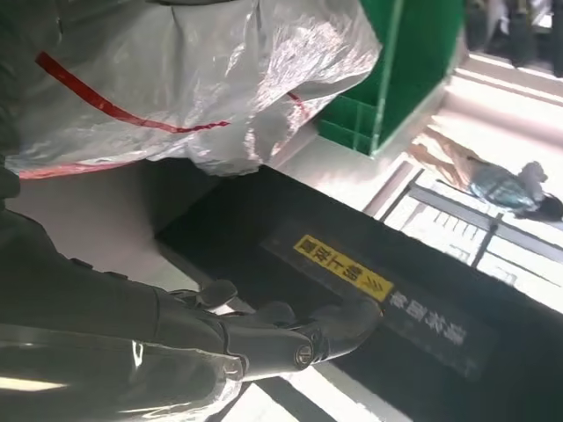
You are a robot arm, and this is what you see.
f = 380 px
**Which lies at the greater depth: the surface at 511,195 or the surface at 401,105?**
surface at 511,195

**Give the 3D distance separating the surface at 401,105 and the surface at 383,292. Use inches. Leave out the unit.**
14.3

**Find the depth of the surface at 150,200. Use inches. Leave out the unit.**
13.0

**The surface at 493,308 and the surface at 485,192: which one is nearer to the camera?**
surface at 493,308

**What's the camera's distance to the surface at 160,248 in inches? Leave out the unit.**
14.2

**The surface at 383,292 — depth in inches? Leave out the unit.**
11.8

